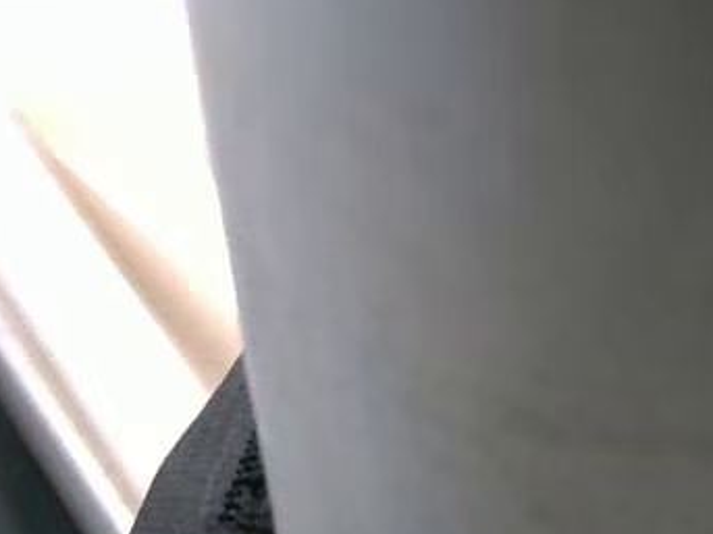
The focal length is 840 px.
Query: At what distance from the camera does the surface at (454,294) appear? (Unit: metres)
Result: around 0.047 m
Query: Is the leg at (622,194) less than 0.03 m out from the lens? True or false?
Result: false
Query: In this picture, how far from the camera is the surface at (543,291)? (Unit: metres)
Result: around 0.045 m
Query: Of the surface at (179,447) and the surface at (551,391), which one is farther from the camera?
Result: the surface at (179,447)
